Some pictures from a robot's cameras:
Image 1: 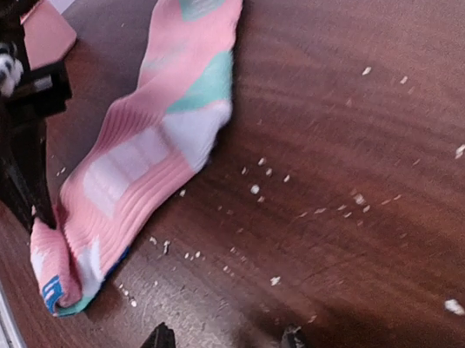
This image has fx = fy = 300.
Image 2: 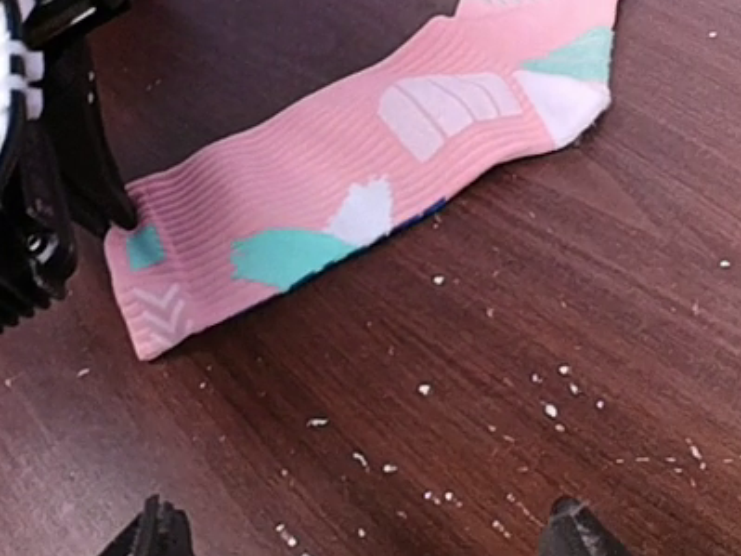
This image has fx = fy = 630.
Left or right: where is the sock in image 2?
right

